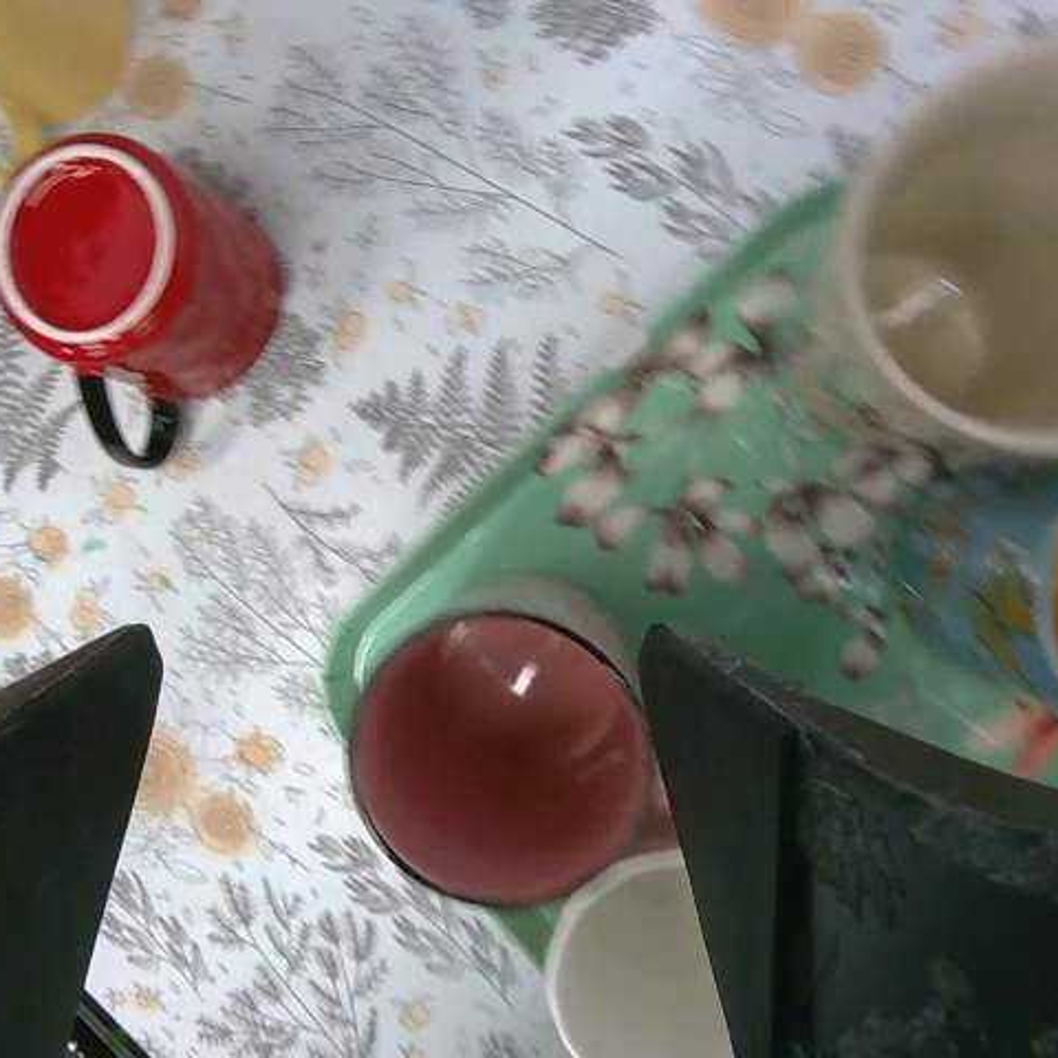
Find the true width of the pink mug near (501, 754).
8.4cm

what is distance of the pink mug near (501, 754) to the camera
26.9cm

